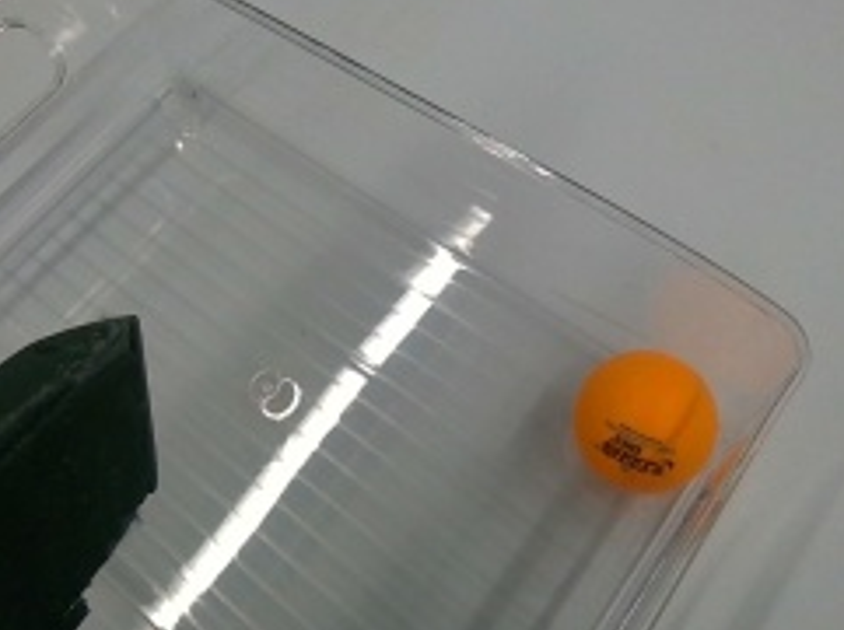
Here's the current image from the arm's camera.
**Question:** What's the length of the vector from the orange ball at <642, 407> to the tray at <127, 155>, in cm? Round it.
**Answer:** around 22cm

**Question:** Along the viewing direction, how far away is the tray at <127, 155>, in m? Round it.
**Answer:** around 0.30m

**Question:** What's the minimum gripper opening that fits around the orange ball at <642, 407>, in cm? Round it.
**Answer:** around 4cm

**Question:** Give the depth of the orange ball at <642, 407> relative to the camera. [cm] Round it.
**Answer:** around 20cm

